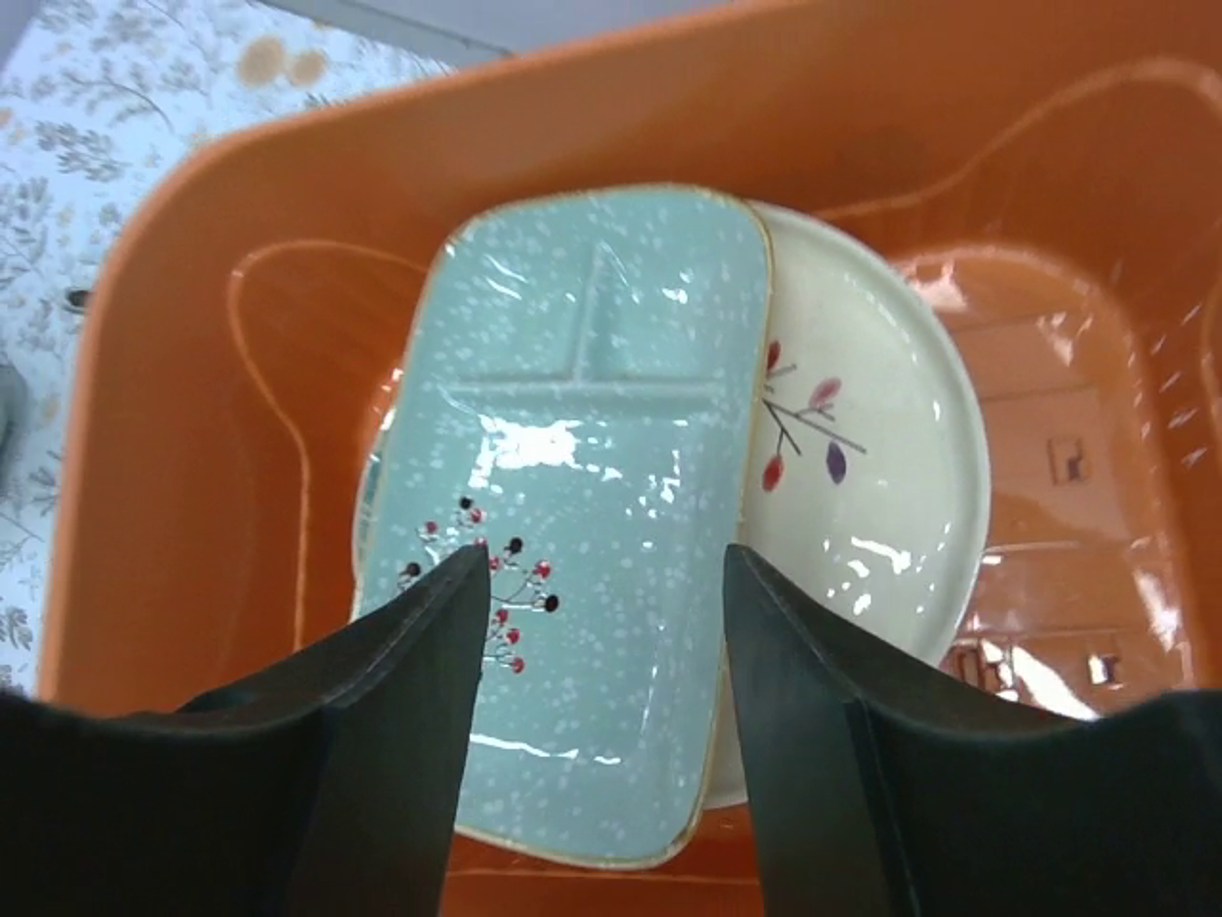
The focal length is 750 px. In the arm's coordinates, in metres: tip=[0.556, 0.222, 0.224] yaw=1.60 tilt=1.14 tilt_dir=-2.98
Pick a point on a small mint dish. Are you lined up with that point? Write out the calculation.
Small mint dish: pixel (569, 430)
Spot straight below the gripper: (686, 598)
Error right in the image ≈ -0.041 m
Error up in the image ≈ 0.060 m
Image right, in the arm's axes = (cos(yaw), sin(yaw)) = (cos(1.60), sin(1.60)) = (-0.029, 1.000)
Image up, in the arm's axes = (-sin(yaw), cos(yaw)) = (-1.000, -0.029)
Move = error right × image right + error up × image up = -0.041 × (-0.029, 1.000) + 0.060 × (-1.000, -0.029) = (-0.059, -0.043) m
Goal = tip + move = (0.556, 0.222) + (-0.059, -0.043) = (0.497, 0.179) m
Length of the move = √((-0.059)² + (-0.043)²) = 0.073 m
Lined up (within 0.02 m)? 0.073 ≥ 0.02, so no
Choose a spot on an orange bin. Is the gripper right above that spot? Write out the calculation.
Orange bin: pixel (1020, 148)
Spot straight below the gripper: (686, 598)
Error right in the image ≈ 0.118 m
Error up in the image ≈ 0.154 m
Image right, in the arm's axes = (cos(yaw), sin(yaw)) = (cos(1.60), sin(1.60)) = (-0.029, 1.000)
Image up, in the arm's axes = (-sin(yaw), cos(yaw)) = (-1.000, -0.029)
Move = error right × image right + error up × image up = 0.118 × (-0.029, 1.000) + 0.154 × (-1.000, -0.029) = (-0.157, 0.114) m
Goal = tip + move = (0.556, 0.222) + (-0.157, 0.114) = (0.399, 0.336) m
Length of the move = √((-0.157)² + 0.114²) = 0.194 m
Lined up (within 0.02 m)? 0.194 ≥ 0.02, so no
